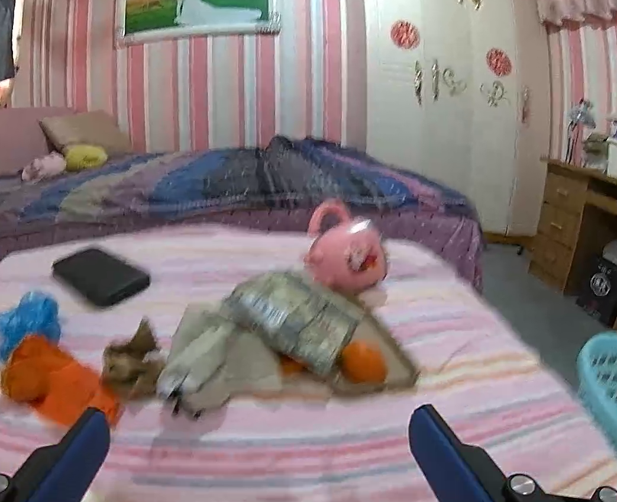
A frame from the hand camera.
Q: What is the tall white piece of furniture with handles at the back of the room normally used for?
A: It is normally used for storing clothes and other belongings.
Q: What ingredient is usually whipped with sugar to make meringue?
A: Egg whites
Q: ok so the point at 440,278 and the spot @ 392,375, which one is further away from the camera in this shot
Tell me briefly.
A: The point at 440,278, by depth.
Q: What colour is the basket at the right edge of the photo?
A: The basket is light blue or turquoise.
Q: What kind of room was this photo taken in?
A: A bedroom
